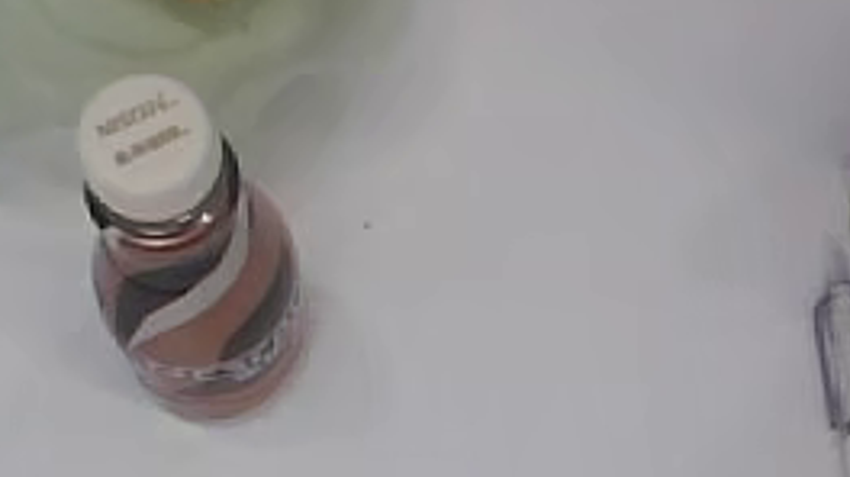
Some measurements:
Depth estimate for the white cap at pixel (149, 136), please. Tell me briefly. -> The distance between the lens and the white cap at pixel (149, 136) is 0.365 metres.
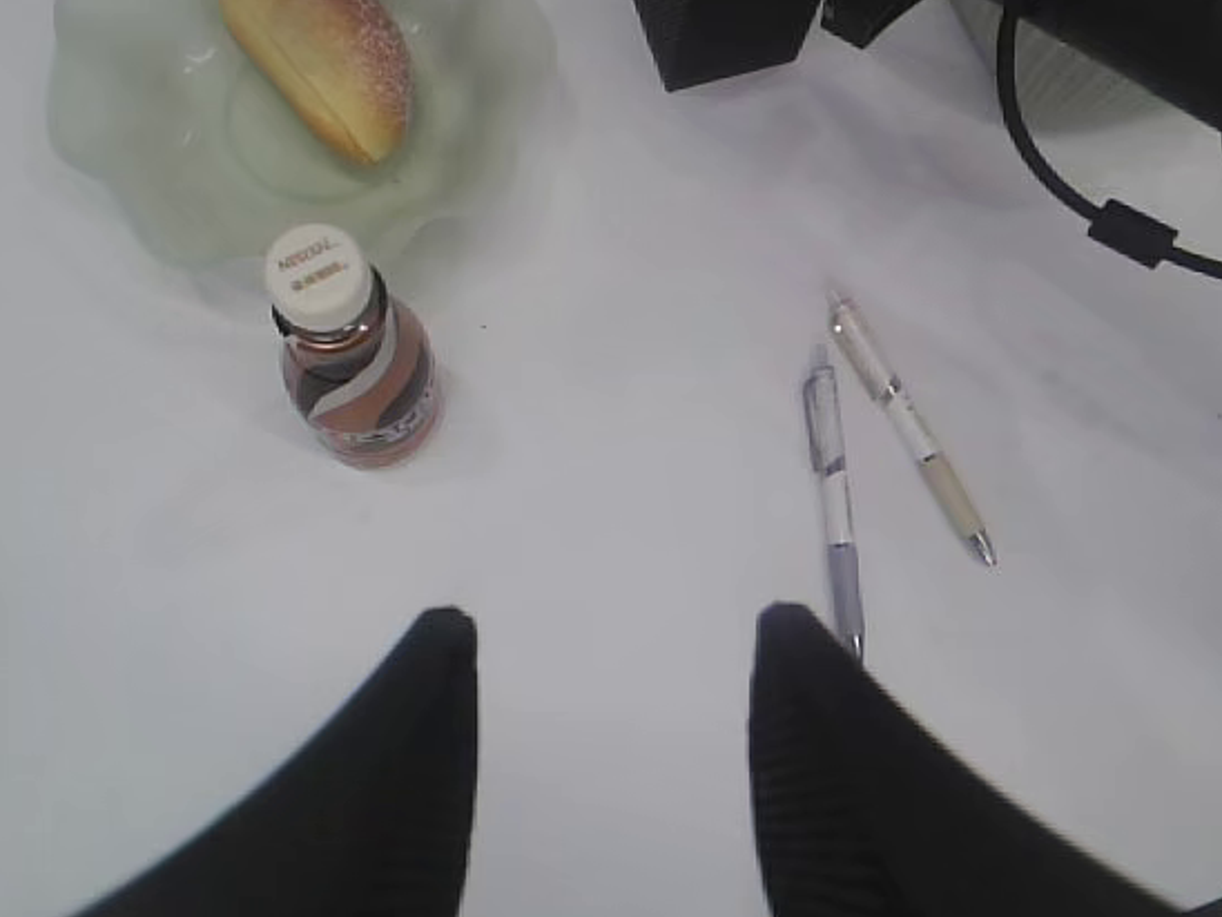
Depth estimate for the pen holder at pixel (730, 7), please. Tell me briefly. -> The distance between the lens and the pen holder at pixel (730, 7) is 0.499 metres.
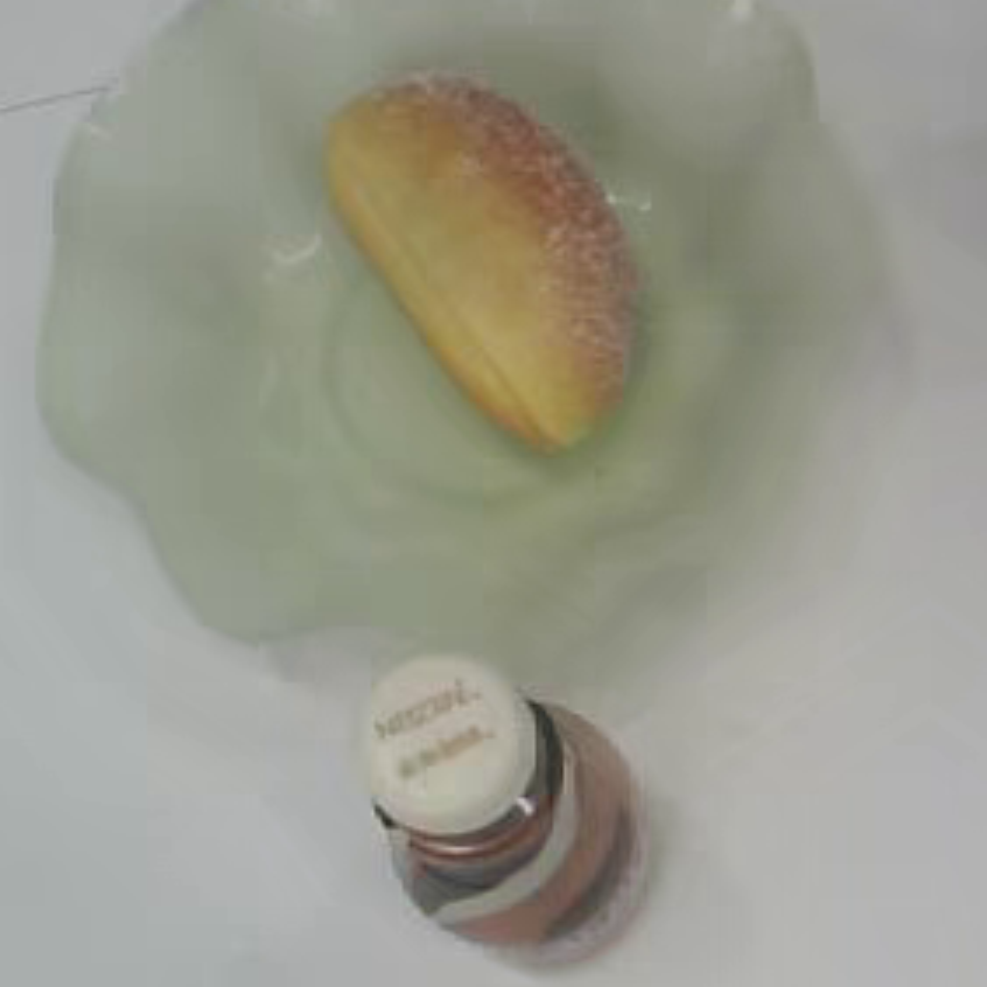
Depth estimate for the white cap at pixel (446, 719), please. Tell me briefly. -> The distance between the lens and the white cap at pixel (446, 719) is 0.307 metres.
